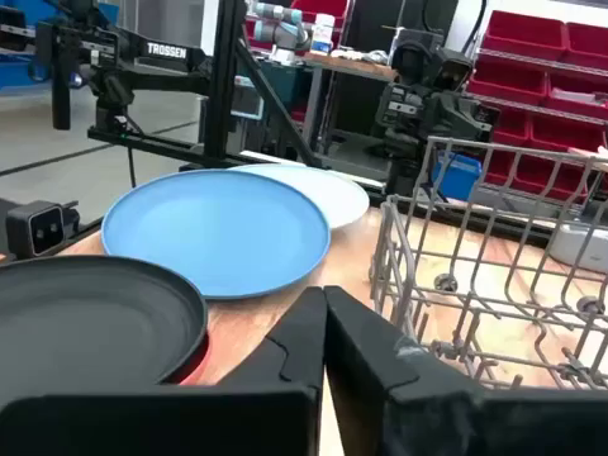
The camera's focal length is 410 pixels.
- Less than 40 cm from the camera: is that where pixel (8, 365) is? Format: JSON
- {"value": true}
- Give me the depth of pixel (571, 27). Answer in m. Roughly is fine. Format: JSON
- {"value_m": 3.02}
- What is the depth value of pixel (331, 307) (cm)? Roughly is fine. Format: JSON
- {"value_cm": 9}
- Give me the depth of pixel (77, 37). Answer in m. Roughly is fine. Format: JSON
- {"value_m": 0.69}
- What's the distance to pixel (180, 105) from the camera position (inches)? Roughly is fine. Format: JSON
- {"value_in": 166}
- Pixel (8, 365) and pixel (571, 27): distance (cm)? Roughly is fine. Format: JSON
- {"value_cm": 378}
